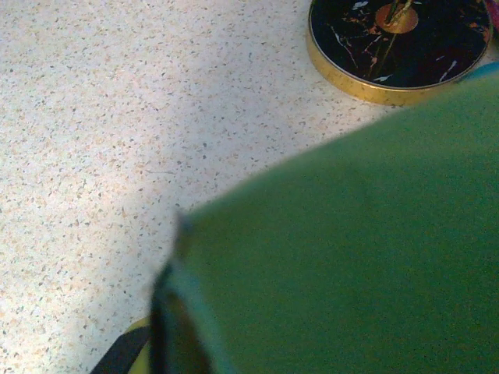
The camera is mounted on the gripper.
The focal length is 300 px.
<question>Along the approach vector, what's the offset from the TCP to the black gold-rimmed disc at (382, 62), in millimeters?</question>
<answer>206mm</answer>
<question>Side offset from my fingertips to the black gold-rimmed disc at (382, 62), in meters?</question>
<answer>right: 0.106m</answer>
